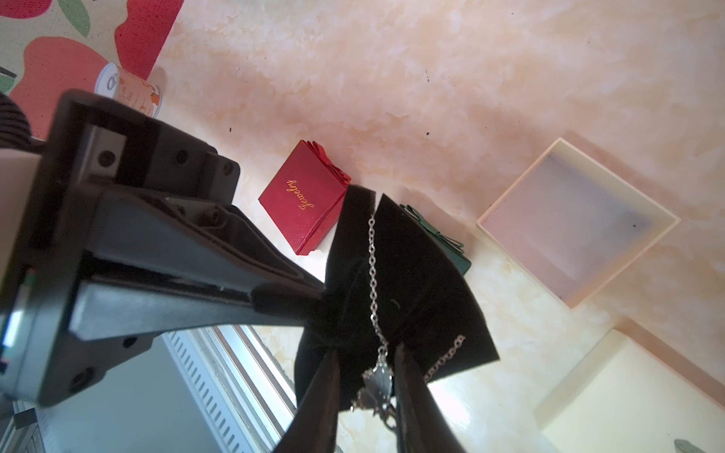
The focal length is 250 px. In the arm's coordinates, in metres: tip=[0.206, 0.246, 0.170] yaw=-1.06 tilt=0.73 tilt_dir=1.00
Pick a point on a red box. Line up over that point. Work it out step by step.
Red box: at (303, 195)
Spot straight below the gripper: (365, 363)
Error right in the image ≈ -0.122 m
Error up in the image ≈ 0.100 m
Image right, in the arm's axes = (cos(yaw), sin(yaw)) = (cos(-1.06), sin(-1.06)) = (0.489, -0.872)
Image up, in the arm's axes = (-sin(yaw), cos(yaw)) = (0.872, 0.489)
Move = error right × image right + error up × image up = -0.122 × (0.489, -0.872) + 0.100 × (0.872, 0.489) = (0.028, 0.155) m
Goal = tip + move = (0.206, 0.246) + (0.028, 0.155) = (0.234, 0.401) m
Distance to move = √(0.028² + 0.155²) = 0.158 m
Lined up already (within 0.02 m)? 0.158 ≥ 0.02, so no
